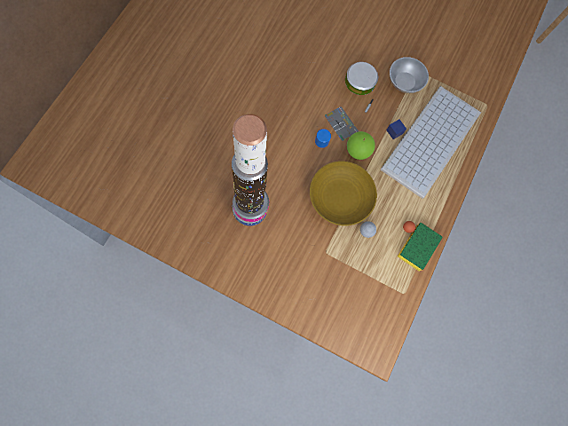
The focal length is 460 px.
the cylinder at pixel (322, 138) / the card at pixel (341, 123) distance (meters): 0.1
viewer distance to the cylinder at pixel (322, 138) (meters): 1.2
the bowl at pixel (408, 74) depth value (meters): 1.3
